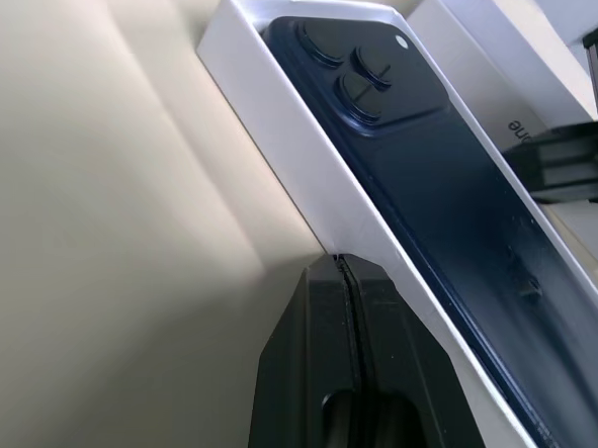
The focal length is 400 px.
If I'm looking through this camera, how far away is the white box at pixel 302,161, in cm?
The white box at pixel 302,161 has a depth from the camera of 10.2 cm.
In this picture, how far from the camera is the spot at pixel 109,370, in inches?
The camera is separated from the spot at pixel 109,370 by 2.8 in.
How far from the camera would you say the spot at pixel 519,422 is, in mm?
Relative to the camera, the spot at pixel 519,422 sits at a depth of 85 mm.
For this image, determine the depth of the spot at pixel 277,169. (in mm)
The spot at pixel 277,169 appears at a camera distance of 110 mm.
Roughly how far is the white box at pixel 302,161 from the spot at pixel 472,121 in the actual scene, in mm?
A string stretched from the white box at pixel 302,161 to the spot at pixel 472,121 would measure 88 mm.
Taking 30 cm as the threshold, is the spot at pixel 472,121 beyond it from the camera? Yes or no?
no
